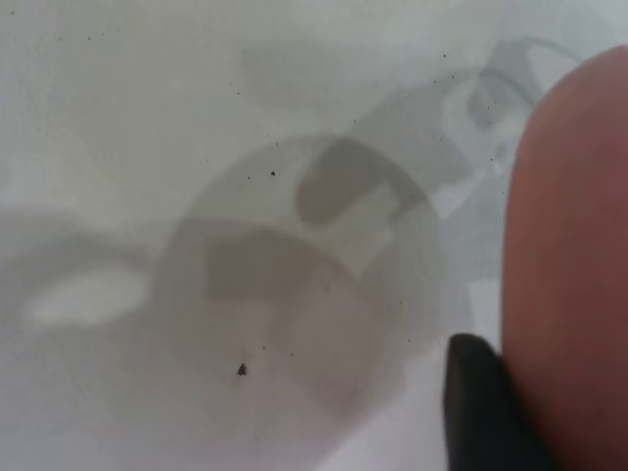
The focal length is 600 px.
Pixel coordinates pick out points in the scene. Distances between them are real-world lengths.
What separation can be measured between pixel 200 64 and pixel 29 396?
0.14m

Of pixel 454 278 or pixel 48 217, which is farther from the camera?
pixel 454 278

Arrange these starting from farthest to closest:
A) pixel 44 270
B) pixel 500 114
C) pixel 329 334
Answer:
pixel 500 114 > pixel 329 334 > pixel 44 270

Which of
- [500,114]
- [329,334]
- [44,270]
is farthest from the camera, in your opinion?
[500,114]

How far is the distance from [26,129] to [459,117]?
0.21 meters

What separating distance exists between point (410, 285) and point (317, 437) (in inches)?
3.45

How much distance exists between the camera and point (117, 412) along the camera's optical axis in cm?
22.6

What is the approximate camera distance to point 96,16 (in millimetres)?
229

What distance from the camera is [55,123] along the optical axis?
0.718ft

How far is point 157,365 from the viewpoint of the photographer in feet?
0.77

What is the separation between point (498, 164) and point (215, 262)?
0.18m

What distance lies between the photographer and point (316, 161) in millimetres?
278

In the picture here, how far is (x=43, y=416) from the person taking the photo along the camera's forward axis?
212 millimetres

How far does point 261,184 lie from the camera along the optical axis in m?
0.26

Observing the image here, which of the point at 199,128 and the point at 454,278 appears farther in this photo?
the point at 454,278

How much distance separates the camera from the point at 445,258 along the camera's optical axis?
0.32 metres

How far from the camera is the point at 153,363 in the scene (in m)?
0.23

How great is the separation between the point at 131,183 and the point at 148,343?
0.06 metres

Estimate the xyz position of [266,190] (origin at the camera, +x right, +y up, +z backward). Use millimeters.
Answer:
(-24, 23, -264)

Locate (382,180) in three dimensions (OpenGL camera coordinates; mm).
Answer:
(31, 31, -298)

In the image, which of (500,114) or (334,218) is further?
(500,114)

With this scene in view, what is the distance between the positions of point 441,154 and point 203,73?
0.13 m

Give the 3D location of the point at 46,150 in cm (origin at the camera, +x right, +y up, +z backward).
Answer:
(-9.8, 3.3, -21.7)
